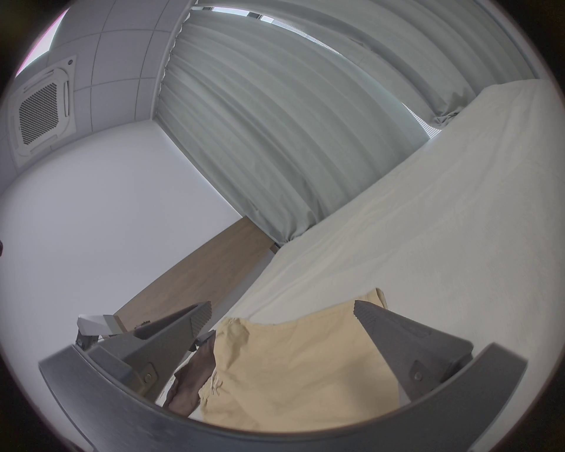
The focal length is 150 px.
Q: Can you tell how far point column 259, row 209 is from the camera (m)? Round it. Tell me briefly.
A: Roughly 1.4m from the viewpoint.
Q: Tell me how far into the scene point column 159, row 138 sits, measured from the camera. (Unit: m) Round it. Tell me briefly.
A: Looks like 1.4m.
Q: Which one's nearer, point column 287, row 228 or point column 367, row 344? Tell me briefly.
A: That would be point column 367, row 344.
